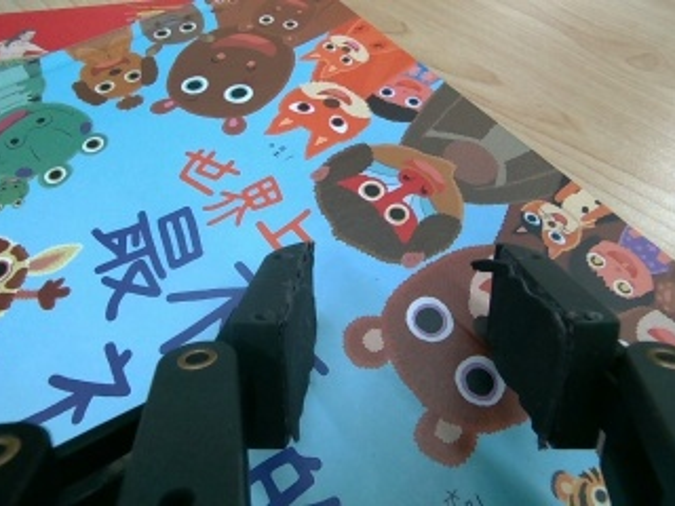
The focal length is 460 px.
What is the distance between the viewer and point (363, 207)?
0.129 m

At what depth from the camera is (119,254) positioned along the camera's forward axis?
0.124 m

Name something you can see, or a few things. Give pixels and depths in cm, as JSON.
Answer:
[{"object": "cover", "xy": [131, 211], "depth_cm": 13.1}]

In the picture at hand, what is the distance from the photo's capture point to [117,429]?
65mm

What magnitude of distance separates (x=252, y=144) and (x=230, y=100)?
22 millimetres

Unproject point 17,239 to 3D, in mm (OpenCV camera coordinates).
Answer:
(-85, -4, 128)

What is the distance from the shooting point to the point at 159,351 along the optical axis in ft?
0.359

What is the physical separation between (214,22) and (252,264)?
11.0cm

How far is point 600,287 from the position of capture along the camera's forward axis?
113mm

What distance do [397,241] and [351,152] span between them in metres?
0.035

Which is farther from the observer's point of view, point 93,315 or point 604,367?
point 93,315

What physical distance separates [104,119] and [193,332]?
83 millimetres

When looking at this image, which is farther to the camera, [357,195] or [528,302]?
[357,195]

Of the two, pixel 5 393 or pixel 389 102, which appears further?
pixel 389 102

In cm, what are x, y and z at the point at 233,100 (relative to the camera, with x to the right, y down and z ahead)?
(-3.4, -5.1, 15.4)

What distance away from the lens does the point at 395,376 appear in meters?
0.104

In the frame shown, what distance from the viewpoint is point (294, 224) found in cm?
12.7

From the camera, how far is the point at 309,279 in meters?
0.089
